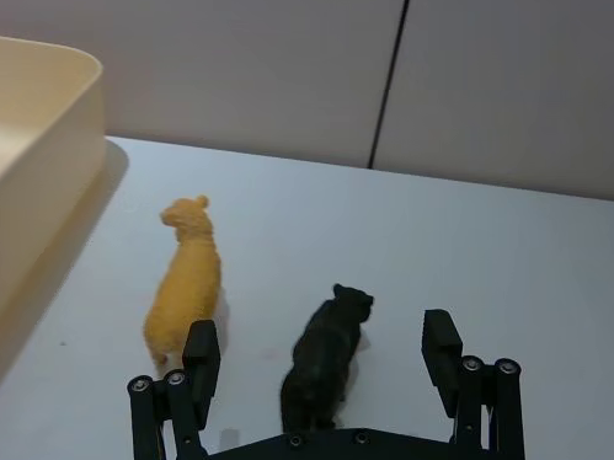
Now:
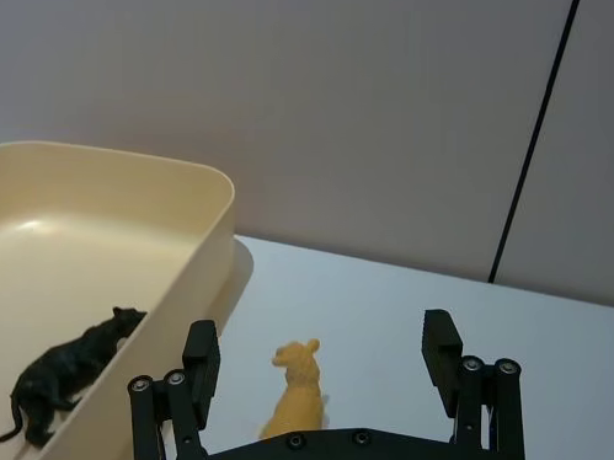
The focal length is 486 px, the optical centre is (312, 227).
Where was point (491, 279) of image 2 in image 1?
[370, 165]
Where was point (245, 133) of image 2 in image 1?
[106, 14]
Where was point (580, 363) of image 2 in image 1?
[454, 227]
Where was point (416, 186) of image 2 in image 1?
[295, 70]
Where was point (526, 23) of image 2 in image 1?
out of view
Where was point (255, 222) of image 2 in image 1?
[126, 121]
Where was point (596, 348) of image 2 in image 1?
[466, 215]
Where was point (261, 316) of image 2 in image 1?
[143, 207]
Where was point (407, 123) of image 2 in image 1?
out of view
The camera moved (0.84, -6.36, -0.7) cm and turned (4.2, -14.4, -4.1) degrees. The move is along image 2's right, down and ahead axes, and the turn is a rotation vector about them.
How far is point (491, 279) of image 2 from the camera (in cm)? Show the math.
In image 1: (370, 165)
Lens distortion: small
With the camera's turn undone = (370, 165) rotated by (-4.2, 14.4, 4.1) degrees = (503, 207)
Shift in y = 207 − 279 = -72 px
Pixels from centre = 207 − 227 = -20 px
Depth = (focal length × move down − pixels from centre × move ahead) ÷ shift = (486 × (-6.36) − (-20) × (-0.7)) ÷ (-72) = (-3090.96 − 14) ÷ (-72) = -3104.96 ÷ (-72) = 43.1 cm
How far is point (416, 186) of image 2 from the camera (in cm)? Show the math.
In image 1: (295, 70)
Lens distortion: small
With the camera's turn undone = (295, 70) rotated by (-4.2, 14.4, 4.1) degrees = (428, 109)
Shift in y = 109 − 186 = -77 px
Pixels from centre = 109 − 227 = -118 px
Depth = (focal length × move down − pixels from centre × move ahead) ÷ shift = (486 × (-6.36) − (-118) × (-0.7)) ÷ (-77) = (-3090.96 − 82.6) ÷ (-77) = -3173.56 ÷ (-77) = 41.2 cm
